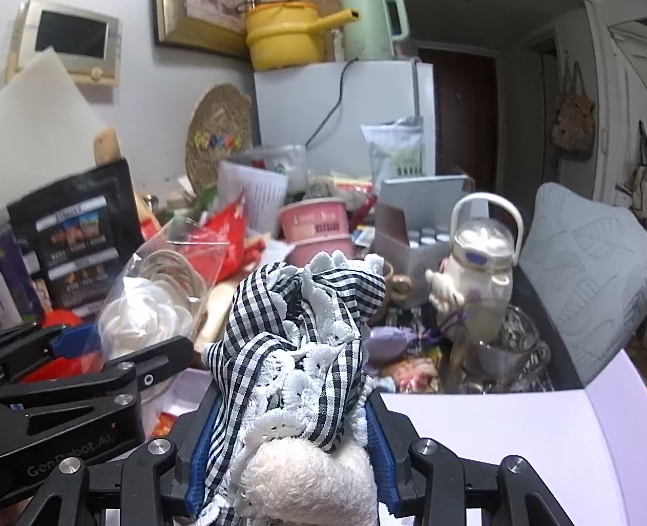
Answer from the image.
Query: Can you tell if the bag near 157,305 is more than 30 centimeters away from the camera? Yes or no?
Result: No.
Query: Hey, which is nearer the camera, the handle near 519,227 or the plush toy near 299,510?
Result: The plush toy.
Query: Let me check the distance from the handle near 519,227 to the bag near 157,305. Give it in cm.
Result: Roughly 36.7 centimeters.
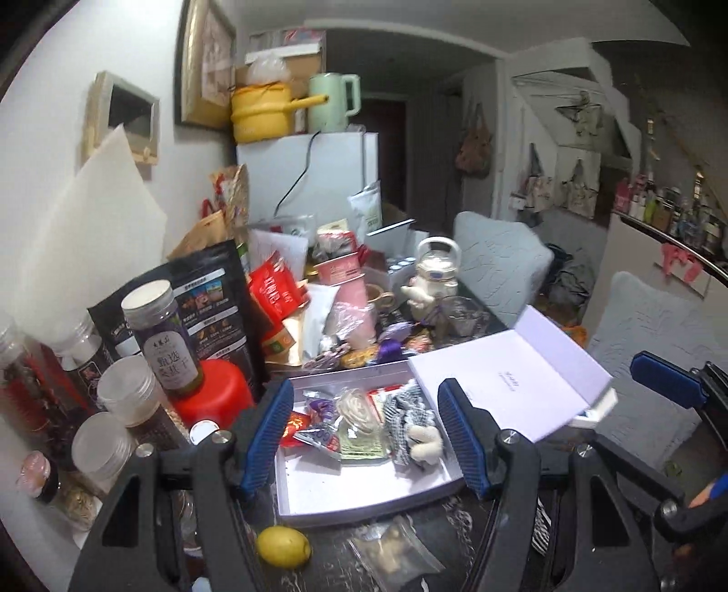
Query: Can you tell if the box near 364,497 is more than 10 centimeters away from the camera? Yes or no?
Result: Yes.
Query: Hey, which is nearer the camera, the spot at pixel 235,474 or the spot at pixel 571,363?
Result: The spot at pixel 235,474.
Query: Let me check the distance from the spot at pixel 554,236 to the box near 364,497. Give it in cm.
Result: Roughly 247.5 centimeters.
